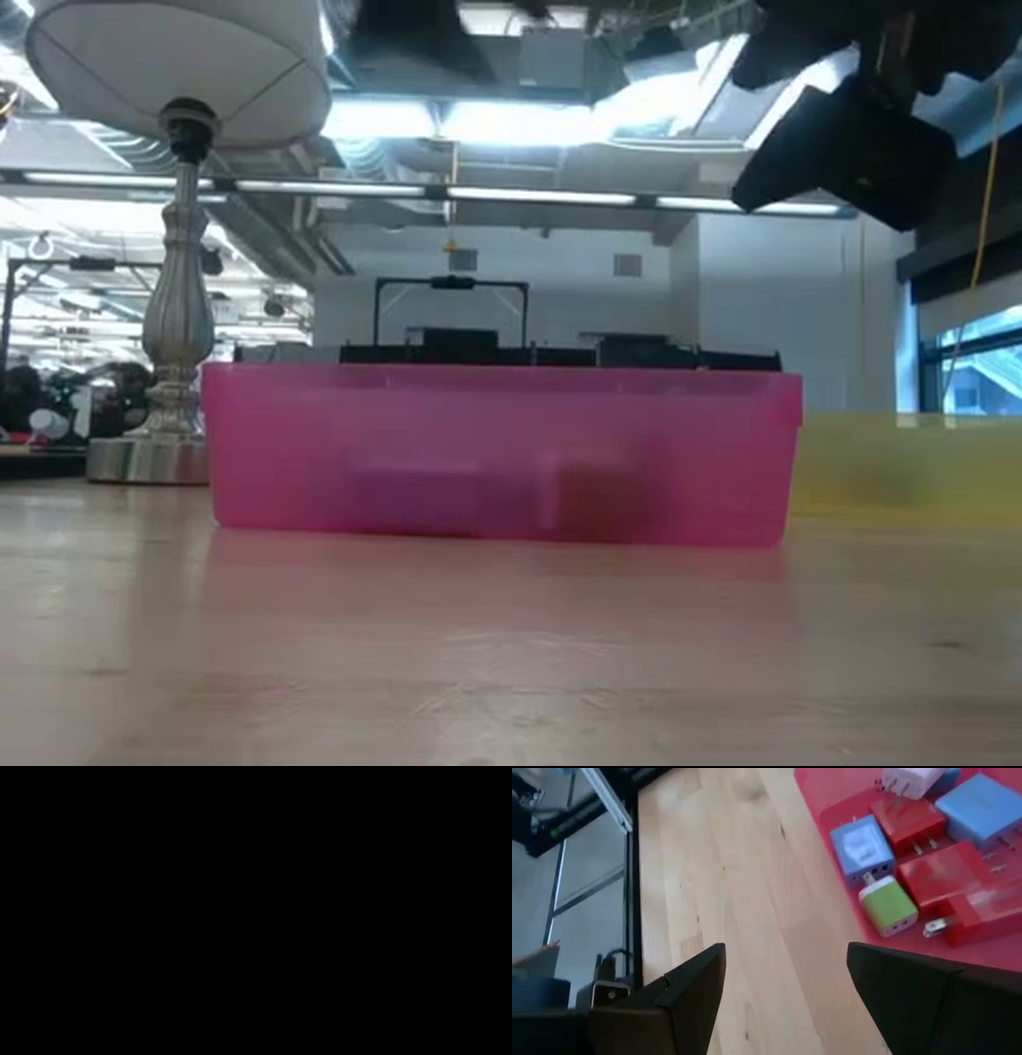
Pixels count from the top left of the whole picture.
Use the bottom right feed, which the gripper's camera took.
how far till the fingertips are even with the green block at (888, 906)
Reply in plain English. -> For the fingertips to be even with the green block at (888, 906), the arm must advance 10.1cm.
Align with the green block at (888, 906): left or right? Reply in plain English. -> Relative to the gripper, the green block at (888, 906) is on the right.
